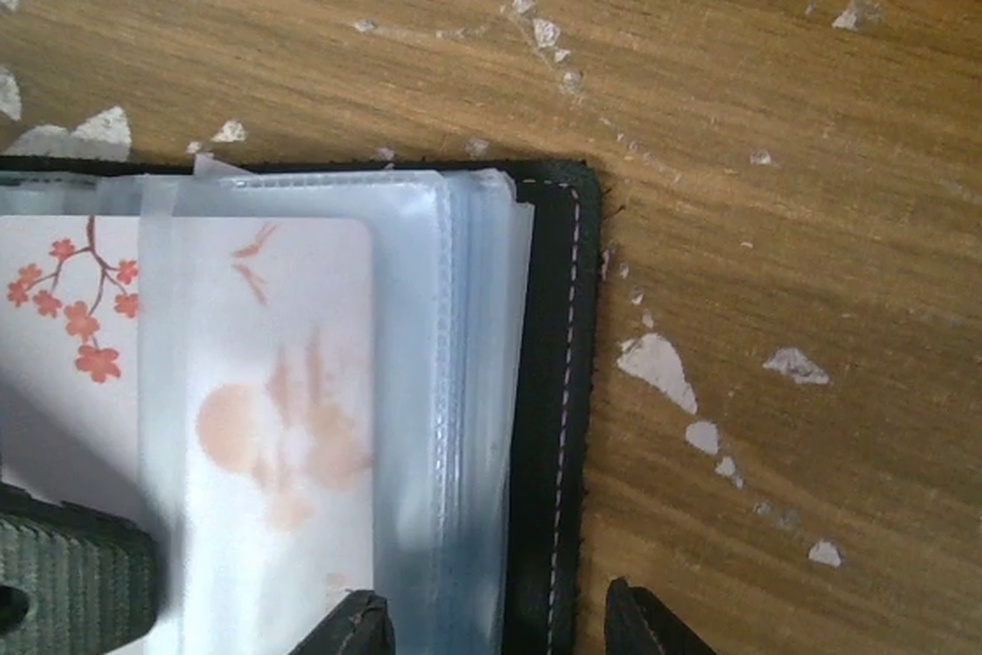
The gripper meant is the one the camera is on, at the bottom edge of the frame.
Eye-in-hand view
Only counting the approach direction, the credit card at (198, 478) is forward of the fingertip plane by 11 millimetres.
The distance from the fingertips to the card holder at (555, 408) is 32 millimetres.
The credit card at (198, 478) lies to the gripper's left.
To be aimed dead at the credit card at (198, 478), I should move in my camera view up.
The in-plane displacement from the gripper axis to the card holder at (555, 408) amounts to 8 millimetres right and 25 millimetres up.
